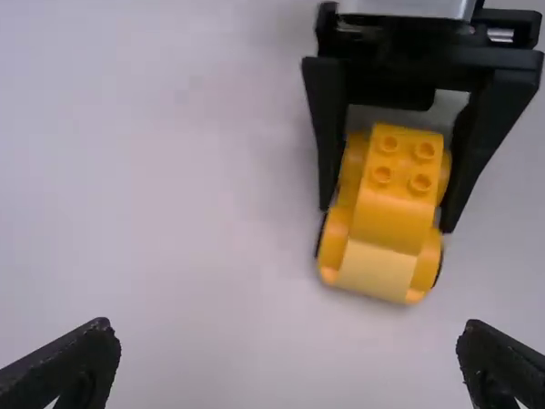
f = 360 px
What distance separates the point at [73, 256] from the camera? Approx. 8.3 inches
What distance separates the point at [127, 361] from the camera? Approx. 7.2 inches
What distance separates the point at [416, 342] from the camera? Approx. 6.9 inches
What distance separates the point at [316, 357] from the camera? Approx. 6.9 inches
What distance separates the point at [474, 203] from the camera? Approx. 8.0 inches
